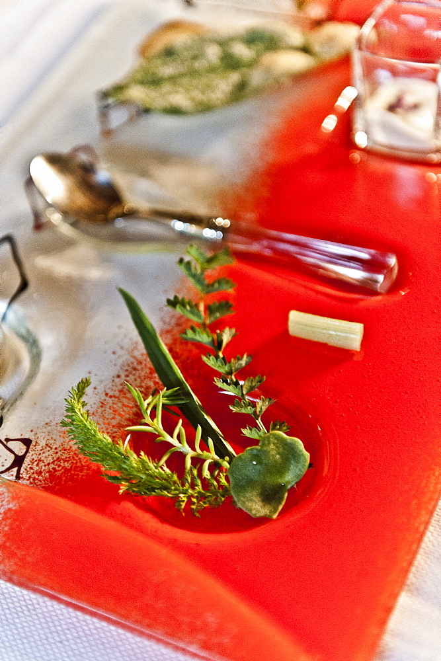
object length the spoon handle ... 8.2 centimetres
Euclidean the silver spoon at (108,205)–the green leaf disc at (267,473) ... 13.6 centimetres
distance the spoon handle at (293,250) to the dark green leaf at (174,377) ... 6.7 centimetres
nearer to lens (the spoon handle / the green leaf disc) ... the green leaf disc
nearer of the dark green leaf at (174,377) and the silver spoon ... the dark green leaf
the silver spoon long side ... 12.6 centimetres
